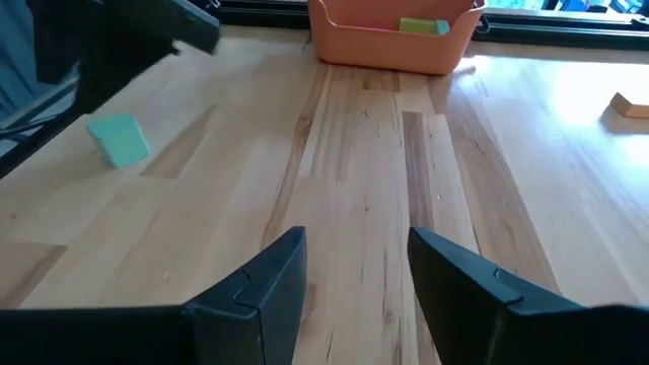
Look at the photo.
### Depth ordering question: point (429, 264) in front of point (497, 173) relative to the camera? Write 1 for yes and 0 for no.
1

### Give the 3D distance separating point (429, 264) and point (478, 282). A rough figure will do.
0.02 meters

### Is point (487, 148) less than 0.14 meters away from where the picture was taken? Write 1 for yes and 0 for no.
0

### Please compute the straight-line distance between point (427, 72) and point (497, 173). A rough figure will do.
0.18 meters

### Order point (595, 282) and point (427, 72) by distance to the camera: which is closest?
Point (595, 282)

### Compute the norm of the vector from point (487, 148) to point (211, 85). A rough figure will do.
0.30 meters

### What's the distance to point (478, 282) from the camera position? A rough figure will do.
0.07 meters

